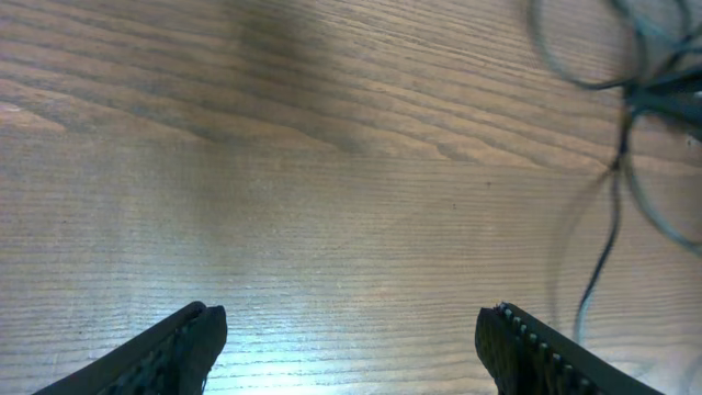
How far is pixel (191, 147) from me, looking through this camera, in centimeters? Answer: 22.1 cm.
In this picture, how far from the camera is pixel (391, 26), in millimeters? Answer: 273 mm.
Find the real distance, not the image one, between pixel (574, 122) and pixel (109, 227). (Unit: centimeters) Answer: 37.7 cm.
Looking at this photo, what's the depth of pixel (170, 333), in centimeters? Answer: 7.3 cm.
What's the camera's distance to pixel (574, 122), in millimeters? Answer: 328 mm.
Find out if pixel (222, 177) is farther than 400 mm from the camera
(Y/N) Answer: N.
